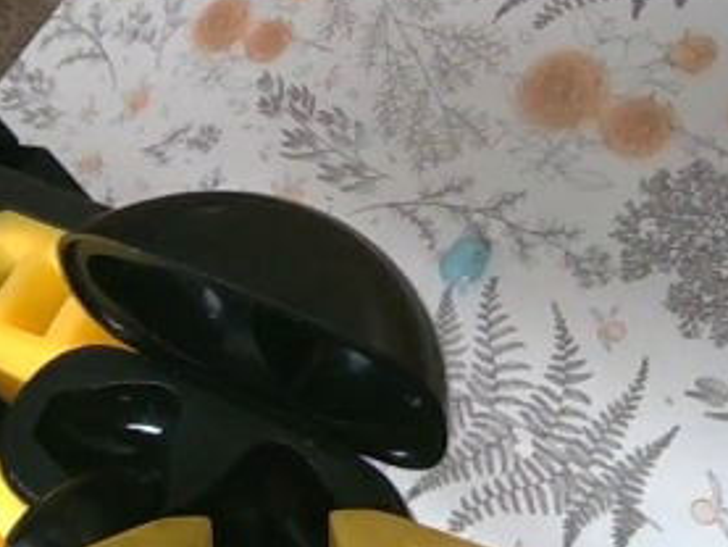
Operator: Check which of the point at (674, 172) and the point at (279, 130) is farther from the camera.
Robot: When the point at (674, 172) and the point at (279, 130) are compared by camera distance, the farther is the point at (279, 130).
Operator: Please give distance of the case at (250, 316) from the point at (668, 219). Use m.
Robot: distance from the case at (250, 316) to the point at (668, 219) is roughly 0.348 m
Operator: How far away from the viewer does the case at (250, 316) sit (m)?
Robot: The image puts the case at (250, 316) at a depth of 0.104 m.
